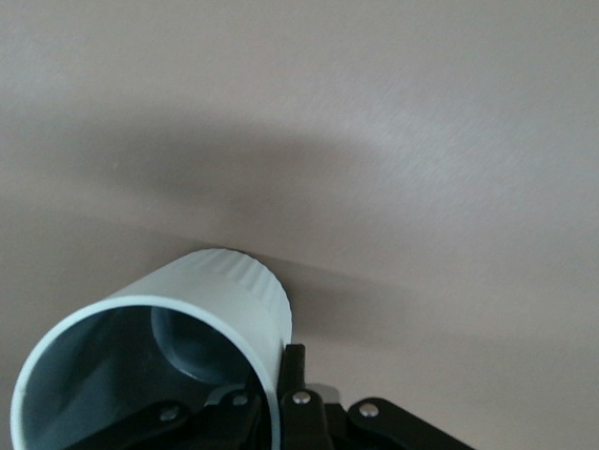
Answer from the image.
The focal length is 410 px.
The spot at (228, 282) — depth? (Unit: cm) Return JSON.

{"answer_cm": 16.0}

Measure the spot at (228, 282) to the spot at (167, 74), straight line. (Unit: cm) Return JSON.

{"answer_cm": 10.8}

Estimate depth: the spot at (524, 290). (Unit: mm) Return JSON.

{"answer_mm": 204}

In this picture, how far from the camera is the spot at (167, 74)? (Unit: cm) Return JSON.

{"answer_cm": 19.5}

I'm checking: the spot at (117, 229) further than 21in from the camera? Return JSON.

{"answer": false}

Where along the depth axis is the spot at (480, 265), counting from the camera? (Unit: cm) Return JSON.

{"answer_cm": 20.3}

